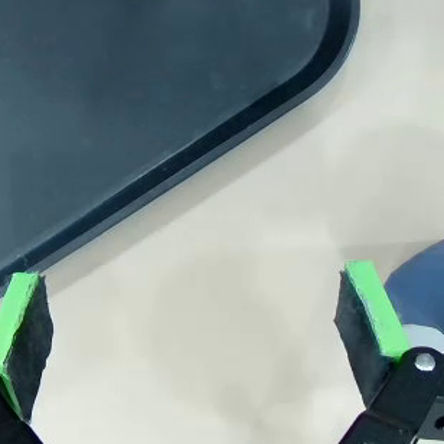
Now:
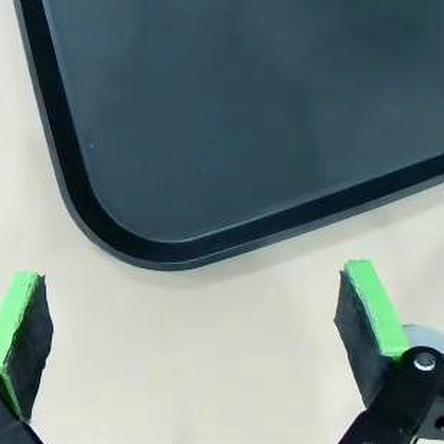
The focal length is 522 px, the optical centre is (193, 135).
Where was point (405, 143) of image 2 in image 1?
[101, 174]
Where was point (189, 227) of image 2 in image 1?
out of view
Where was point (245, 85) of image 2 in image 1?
out of view
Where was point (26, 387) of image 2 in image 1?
on the gripper
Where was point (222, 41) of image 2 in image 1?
out of view
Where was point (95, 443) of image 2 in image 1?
out of view
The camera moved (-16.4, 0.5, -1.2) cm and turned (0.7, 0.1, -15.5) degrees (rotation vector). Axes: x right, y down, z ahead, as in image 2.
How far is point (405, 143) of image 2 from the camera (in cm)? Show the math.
Same point in image 1: (101, 174)
Lens distortion: too large to triangulate
Depth ≈ 26.5 cm
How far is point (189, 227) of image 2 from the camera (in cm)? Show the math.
Same point in image 1: out of view, so can't triangulate
Depth ≈ 26.6 cm
